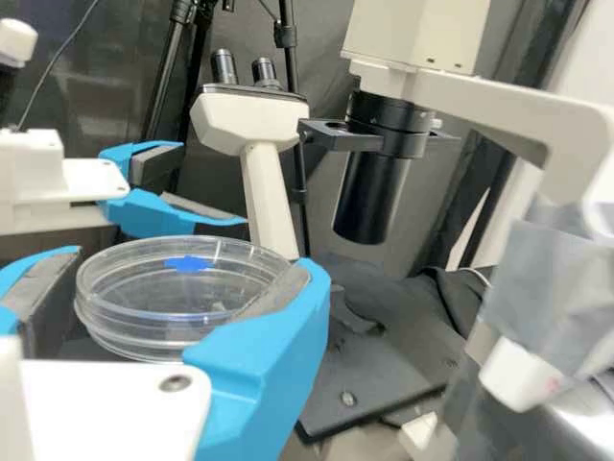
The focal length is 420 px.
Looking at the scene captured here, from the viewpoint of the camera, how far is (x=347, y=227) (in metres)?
0.304

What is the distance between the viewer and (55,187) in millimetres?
317

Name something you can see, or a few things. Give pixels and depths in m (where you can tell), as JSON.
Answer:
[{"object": "petri dish", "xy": [129, 327]}, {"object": "microscope", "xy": [270, 197], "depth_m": 0.445}, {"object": "black cylinder", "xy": [373, 187], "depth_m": 0.288}]

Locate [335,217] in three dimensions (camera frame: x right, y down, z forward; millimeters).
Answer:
(18, -10, 314)

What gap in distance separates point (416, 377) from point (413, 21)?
0.236 meters

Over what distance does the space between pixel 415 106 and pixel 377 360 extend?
183 millimetres

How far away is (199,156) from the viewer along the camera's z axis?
89.9 centimetres

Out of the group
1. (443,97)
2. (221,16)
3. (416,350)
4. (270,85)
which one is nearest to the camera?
(443,97)

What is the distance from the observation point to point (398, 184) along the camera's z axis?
0.294m

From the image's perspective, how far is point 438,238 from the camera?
1132 mm

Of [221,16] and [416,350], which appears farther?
[221,16]

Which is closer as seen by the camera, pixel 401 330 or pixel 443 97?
pixel 443 97

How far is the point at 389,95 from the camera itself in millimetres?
268

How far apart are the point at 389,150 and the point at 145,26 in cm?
65.0

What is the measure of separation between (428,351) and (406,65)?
8.43 inches

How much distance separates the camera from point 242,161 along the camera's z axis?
466 millimetres

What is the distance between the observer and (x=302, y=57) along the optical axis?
81.7cm

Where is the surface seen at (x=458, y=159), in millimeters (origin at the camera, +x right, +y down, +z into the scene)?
(361, -173, 1031)
